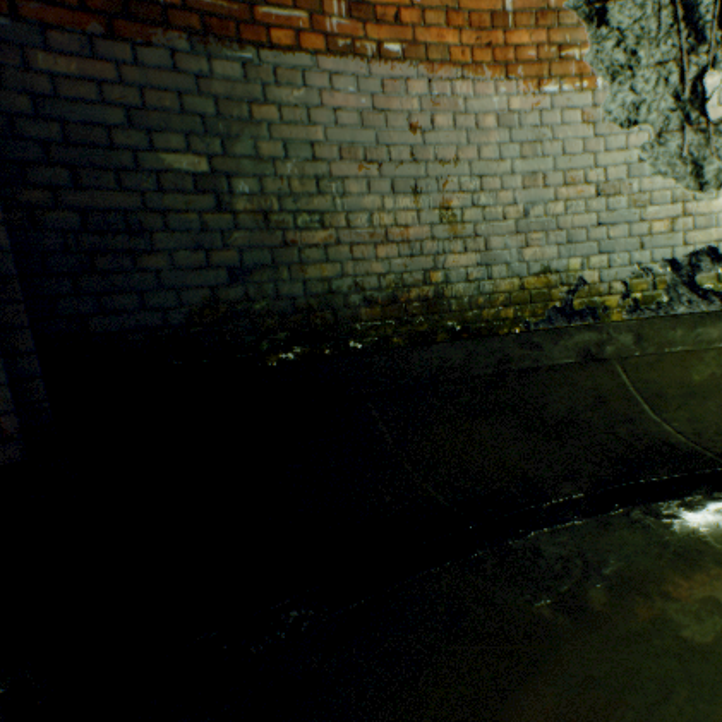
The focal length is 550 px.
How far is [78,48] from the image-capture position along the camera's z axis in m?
2.75

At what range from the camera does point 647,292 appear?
3612mm

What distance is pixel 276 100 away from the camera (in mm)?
3186

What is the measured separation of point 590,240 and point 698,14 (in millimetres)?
1457

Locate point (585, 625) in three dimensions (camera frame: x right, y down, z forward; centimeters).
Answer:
(65, 77, 145)

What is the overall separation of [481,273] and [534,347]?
0.60 metres

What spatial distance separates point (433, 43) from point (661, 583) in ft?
10.5

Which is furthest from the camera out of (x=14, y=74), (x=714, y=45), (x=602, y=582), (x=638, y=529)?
(x=714, y=45)

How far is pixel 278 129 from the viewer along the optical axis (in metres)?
3.20

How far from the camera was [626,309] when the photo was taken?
3.65m

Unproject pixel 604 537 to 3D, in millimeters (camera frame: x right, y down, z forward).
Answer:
(951, 687, 1969)

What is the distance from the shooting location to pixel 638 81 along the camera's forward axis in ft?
11.4

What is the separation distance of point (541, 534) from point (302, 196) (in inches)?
88.3

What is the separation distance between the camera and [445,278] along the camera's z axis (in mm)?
3568

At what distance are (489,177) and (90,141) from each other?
2.21 m

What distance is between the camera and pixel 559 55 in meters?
3.52

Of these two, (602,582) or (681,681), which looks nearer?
(681,681)

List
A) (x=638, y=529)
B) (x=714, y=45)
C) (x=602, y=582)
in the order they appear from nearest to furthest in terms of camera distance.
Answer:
(x=602, y=582) < (x=638, y=529) < (x=714, y=45)

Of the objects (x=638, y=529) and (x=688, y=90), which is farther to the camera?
(x=688, y=90)

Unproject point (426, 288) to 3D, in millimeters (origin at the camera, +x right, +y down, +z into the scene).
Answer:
(441, -447, 3546)

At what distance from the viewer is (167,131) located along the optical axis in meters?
2.94

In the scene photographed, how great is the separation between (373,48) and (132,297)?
1.96m

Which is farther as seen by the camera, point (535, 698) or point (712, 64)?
point (712, 64)
